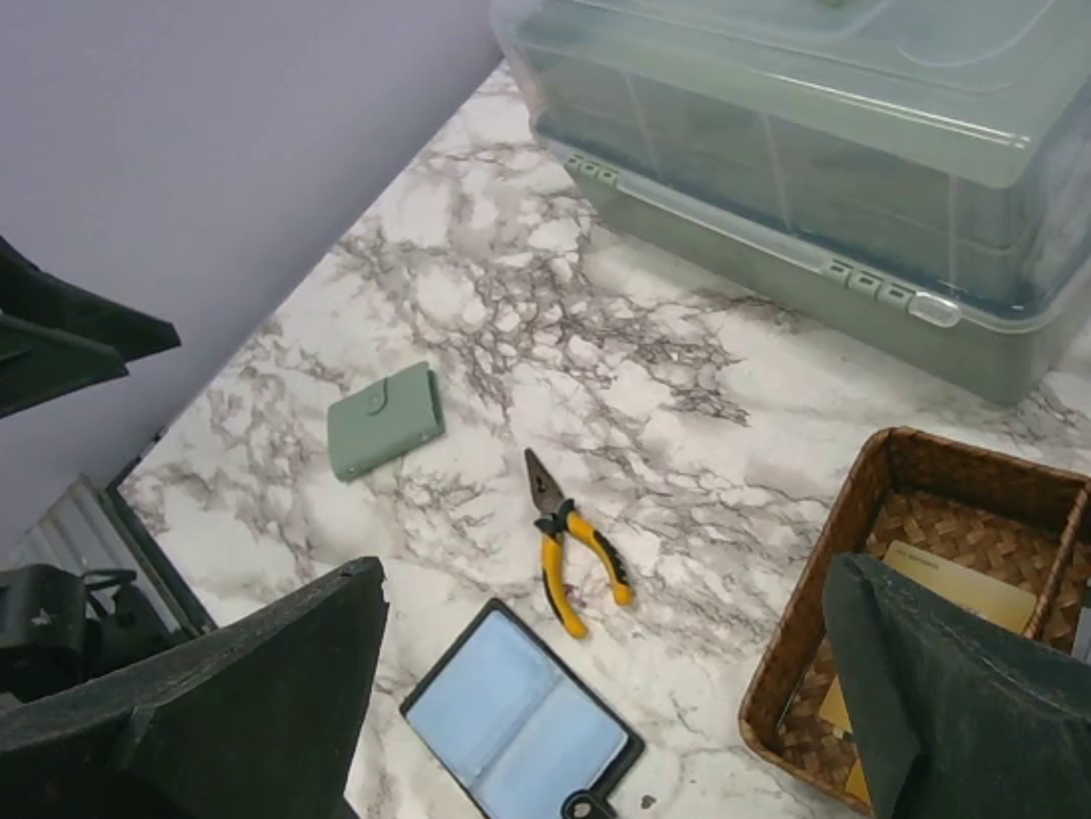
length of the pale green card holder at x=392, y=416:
4 inches
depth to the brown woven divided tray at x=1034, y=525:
18 inches
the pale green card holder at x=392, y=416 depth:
26 inches
